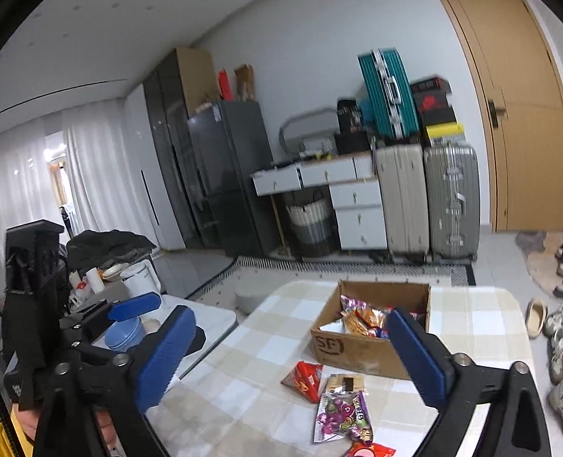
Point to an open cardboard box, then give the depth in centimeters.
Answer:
(362, 352), 36.5 centimeters

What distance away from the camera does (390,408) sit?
29.2 cm

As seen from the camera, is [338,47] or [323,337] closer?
[323,337]

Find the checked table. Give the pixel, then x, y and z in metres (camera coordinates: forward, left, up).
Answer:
(264, 364), at (0.461, 0.039, -0.288)

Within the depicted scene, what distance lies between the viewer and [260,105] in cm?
262.9

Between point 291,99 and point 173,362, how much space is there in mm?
2772

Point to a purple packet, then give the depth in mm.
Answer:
[343, 414], 288 mm

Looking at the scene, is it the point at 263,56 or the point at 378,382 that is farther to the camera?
the point at 263,56

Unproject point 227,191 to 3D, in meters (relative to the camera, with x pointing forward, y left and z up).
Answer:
(2.562, 0.581, 0.402)

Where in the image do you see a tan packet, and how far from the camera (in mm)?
(346, 383), 352 mm

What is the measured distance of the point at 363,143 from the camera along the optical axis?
177.7cm

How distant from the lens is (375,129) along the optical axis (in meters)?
1.742

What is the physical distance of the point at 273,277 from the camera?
2176 mm

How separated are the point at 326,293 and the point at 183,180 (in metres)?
2.877

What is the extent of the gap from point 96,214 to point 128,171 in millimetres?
910

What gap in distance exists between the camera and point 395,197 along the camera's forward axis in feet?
5.593

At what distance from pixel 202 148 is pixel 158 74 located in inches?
61.06

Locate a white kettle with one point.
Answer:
(142, 279)

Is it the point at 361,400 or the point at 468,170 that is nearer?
the point at 361,400

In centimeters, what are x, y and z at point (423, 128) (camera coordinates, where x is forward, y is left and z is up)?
(154.5, -108.6, 79.9)

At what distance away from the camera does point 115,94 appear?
2.919 meters

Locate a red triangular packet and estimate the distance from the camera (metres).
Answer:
(303,379), 0.380 metres

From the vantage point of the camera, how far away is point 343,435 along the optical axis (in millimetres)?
258
